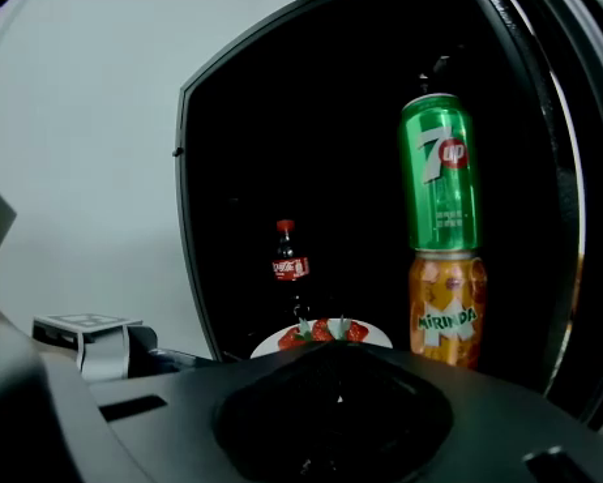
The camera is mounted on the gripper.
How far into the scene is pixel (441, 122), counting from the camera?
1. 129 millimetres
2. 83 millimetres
2.
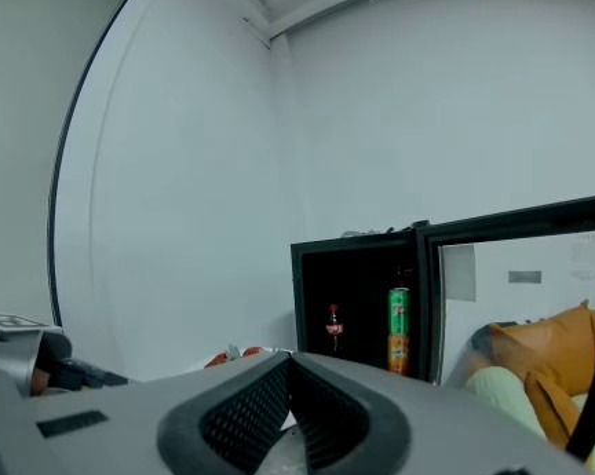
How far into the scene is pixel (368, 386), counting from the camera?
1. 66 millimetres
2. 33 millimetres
1.
